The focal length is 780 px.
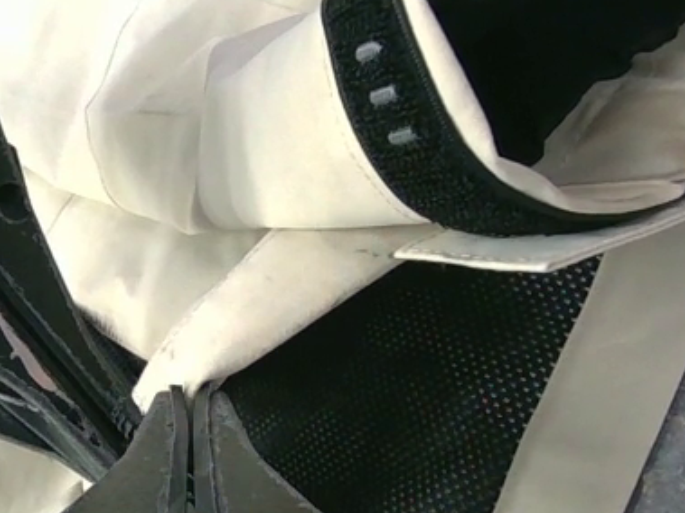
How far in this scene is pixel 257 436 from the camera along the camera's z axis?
0.819ft

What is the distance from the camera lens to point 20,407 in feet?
0.609

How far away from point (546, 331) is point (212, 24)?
0.587 ft

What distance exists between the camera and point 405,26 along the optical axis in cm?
12.1

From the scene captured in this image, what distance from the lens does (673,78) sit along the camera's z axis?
0.544ft

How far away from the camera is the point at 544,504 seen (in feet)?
0.613

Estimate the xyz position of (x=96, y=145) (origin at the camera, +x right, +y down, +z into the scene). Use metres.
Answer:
(-0.102, -0.047, 0.318)

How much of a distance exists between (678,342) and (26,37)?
342mm

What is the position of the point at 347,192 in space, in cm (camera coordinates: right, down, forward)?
(0.0, -1.1, 14.6)

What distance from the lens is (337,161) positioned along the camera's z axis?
0.143 m

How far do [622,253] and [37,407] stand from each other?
0.466 ft

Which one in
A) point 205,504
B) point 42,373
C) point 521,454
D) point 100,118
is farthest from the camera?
point 100,118

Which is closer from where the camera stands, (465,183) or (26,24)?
(465,183)

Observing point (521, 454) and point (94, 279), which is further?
point (94, 279)

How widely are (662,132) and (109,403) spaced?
130 mm

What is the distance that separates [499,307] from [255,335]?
0.081 metres

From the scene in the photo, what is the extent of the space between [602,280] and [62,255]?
0.238 metres

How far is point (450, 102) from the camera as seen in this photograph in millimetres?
124

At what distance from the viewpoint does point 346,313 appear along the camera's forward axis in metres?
0.245

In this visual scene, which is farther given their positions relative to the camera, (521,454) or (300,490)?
(300,490)

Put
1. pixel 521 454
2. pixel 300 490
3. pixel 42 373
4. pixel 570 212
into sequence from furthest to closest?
pixel 300 490 → pixel 521 454 → pixel 42 373 → pixel 570 212

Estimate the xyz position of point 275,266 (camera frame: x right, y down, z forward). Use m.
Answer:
(-0.014, 0.002, 0.164)

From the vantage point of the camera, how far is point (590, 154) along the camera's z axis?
0.169 metres
